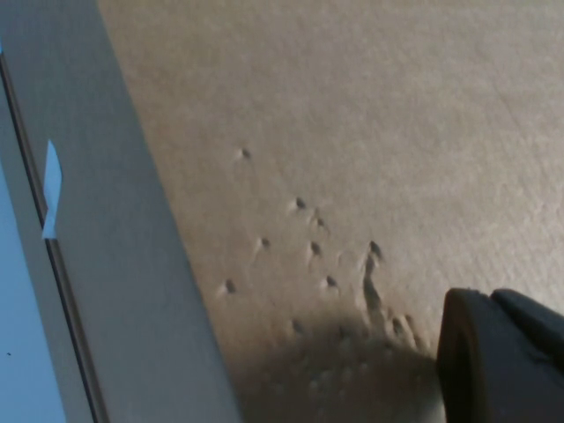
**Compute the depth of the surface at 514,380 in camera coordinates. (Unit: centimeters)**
7.8

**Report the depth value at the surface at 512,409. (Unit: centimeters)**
7.0

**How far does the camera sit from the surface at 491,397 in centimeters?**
7.3

